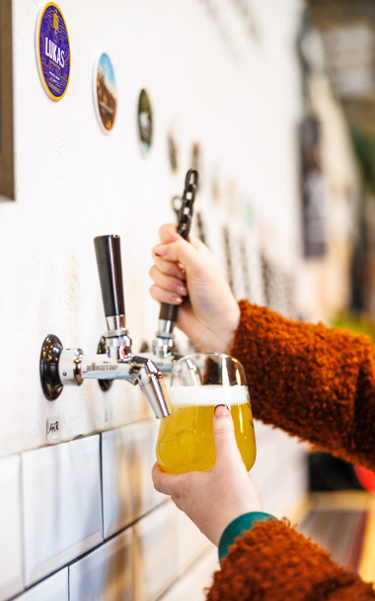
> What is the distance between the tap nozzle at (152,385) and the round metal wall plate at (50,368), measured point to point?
4 inches
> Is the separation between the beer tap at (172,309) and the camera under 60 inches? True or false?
true
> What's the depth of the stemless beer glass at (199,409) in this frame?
29 inches
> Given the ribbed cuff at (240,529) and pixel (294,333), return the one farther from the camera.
pixel (294,333)
